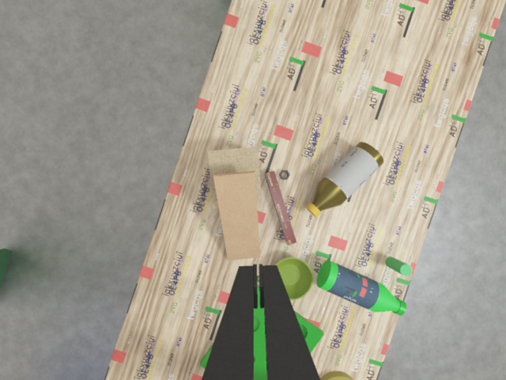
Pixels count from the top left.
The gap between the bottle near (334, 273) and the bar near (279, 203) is 7.4 cm.
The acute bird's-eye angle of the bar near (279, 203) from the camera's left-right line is 72°.
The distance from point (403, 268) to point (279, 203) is 27.3 cm.
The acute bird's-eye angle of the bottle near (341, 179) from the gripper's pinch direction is 43°.
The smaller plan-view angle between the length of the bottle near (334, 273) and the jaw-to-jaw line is 26°.
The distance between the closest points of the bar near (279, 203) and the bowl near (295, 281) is 2.4 cm.
